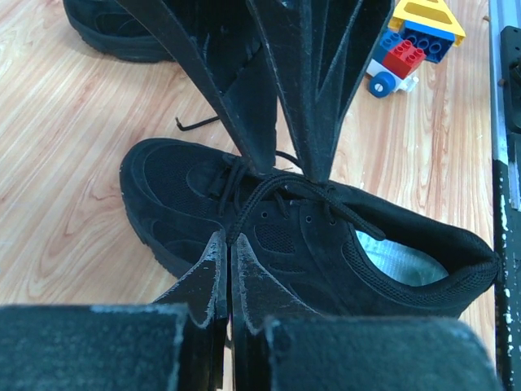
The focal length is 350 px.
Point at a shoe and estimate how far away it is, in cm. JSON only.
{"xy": [362, 257], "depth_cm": 21.3}
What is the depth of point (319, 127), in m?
0.14
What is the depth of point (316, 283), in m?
0.23
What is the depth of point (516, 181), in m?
0.38
